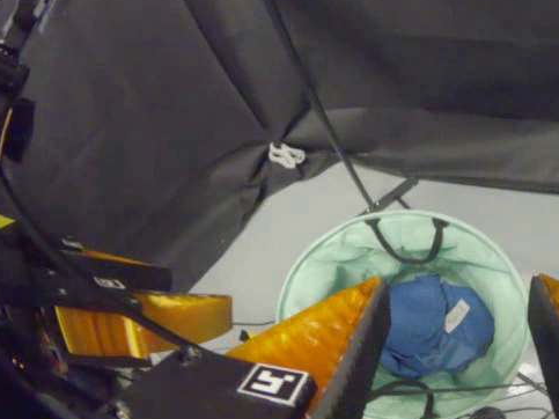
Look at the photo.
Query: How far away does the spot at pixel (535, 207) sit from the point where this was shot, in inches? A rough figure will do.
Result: About 26 in.
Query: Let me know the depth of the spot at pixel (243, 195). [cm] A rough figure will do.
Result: About 112 cm.
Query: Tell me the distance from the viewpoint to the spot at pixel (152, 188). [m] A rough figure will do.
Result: About 1.11 m.
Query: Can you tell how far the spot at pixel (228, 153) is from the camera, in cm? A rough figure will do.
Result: About 97 cm.
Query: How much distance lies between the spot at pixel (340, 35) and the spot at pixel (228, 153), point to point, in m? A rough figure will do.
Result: About 0.48 m.
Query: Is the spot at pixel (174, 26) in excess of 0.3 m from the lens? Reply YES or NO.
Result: YES.
